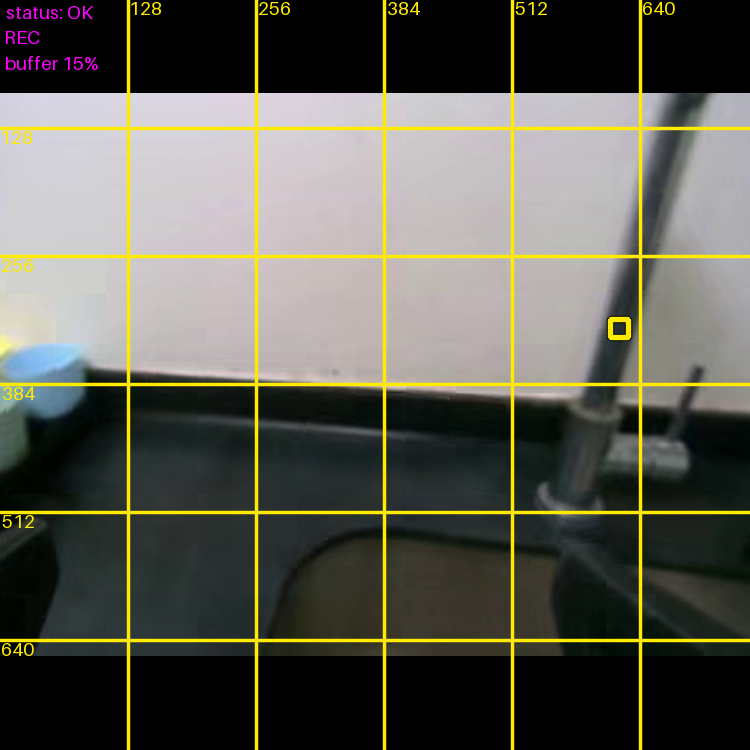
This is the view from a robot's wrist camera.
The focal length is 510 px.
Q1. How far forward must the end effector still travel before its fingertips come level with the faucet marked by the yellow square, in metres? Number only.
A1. 0.266

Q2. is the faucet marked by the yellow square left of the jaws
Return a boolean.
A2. false

